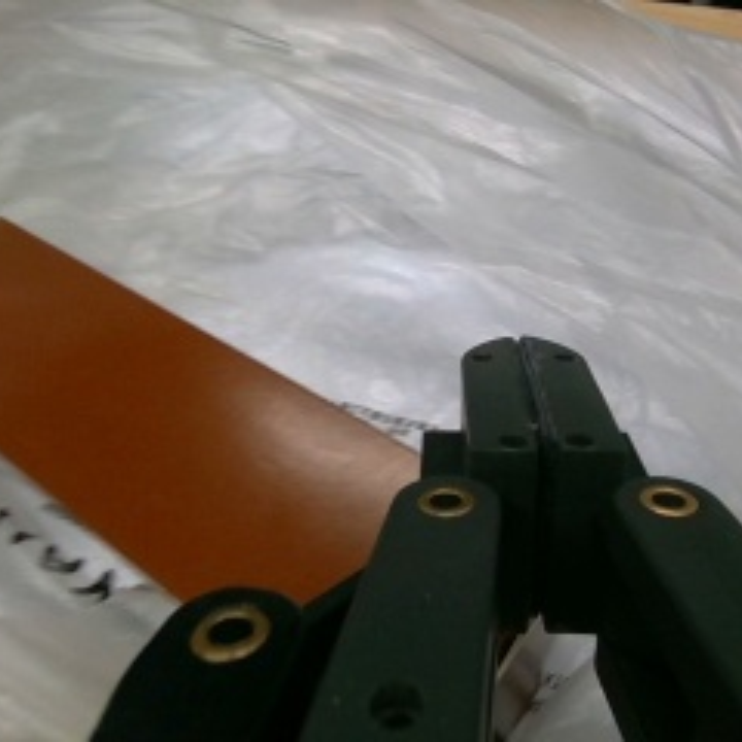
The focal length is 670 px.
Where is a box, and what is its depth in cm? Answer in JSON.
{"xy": [115, 403], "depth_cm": 14.8}
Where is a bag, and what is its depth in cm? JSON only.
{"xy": [610, 187], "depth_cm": 26.1}
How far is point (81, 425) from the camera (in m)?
0.145
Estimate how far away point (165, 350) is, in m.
0.156
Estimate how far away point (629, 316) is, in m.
0.222
